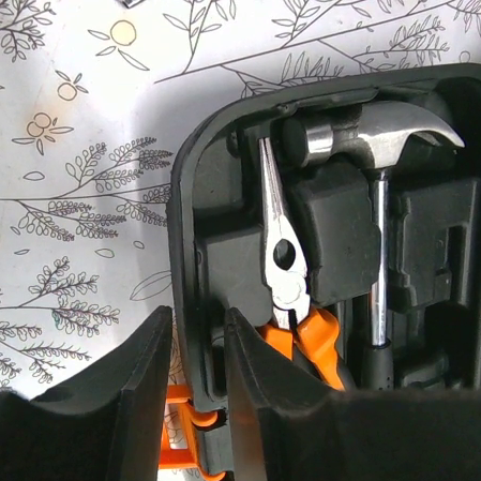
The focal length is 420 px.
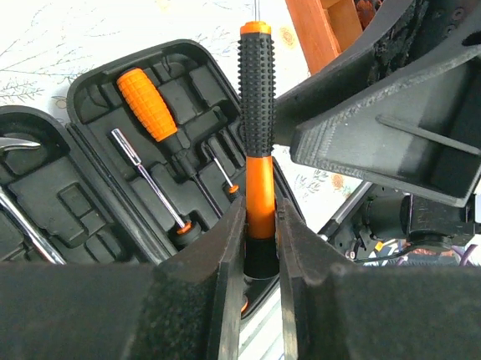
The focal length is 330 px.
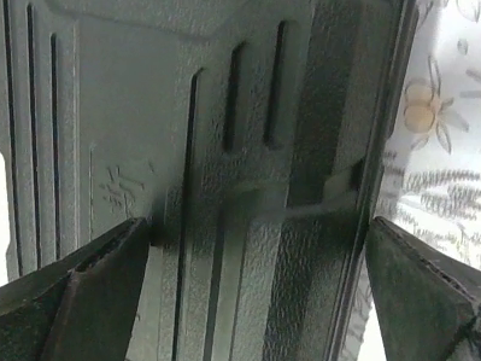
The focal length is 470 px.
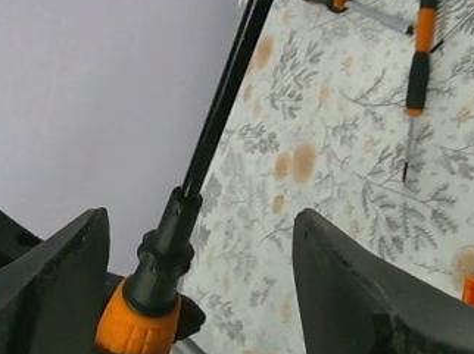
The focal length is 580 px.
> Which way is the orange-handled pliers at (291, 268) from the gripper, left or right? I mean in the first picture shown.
right
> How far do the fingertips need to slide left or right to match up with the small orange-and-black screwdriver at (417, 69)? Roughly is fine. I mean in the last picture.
right: 6 inches
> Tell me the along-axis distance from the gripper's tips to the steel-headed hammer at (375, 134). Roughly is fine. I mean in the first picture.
2 inches
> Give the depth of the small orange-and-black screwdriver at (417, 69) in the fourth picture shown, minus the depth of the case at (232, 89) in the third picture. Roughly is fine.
11 inches
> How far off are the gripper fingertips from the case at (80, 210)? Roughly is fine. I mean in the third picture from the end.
6 inches
